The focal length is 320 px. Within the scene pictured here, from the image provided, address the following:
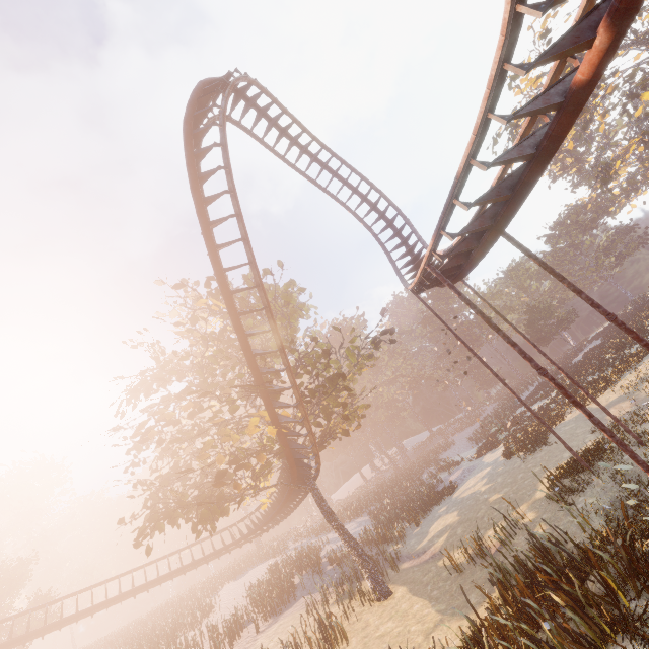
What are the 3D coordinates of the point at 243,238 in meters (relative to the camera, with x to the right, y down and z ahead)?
(-3.03, -3.22, 12.19)

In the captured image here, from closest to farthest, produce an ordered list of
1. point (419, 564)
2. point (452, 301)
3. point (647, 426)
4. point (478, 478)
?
point (647, 426), point (419, 564), point (478, 478), point (452, 301)

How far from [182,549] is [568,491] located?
98.0ft

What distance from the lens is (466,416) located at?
2862 inches

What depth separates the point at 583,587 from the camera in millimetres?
6945

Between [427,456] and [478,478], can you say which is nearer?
[478,478]

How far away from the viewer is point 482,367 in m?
67.8

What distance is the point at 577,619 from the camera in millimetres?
6234

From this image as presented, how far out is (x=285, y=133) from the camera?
19.0 m

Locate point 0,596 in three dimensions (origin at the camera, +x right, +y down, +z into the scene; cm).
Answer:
(-2955, 2483, 2959)

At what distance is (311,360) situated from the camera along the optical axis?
15109 millimetres

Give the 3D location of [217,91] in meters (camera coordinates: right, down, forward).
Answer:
(-4.15, -9.04, 12.60)

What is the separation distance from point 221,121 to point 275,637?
2455 centimetres

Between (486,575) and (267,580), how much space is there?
21956 mm

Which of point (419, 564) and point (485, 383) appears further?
point (485, 383)

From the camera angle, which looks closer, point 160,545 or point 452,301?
point 452,301

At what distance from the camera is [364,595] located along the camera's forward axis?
1680 centimetres

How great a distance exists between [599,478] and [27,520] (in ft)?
262

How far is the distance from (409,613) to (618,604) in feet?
30.5

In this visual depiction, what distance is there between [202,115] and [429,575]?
22.5 metres

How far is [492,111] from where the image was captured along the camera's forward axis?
5.39m

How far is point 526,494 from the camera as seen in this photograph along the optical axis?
53.5 ft

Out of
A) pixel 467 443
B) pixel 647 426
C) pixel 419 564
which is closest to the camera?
pixel 647 426
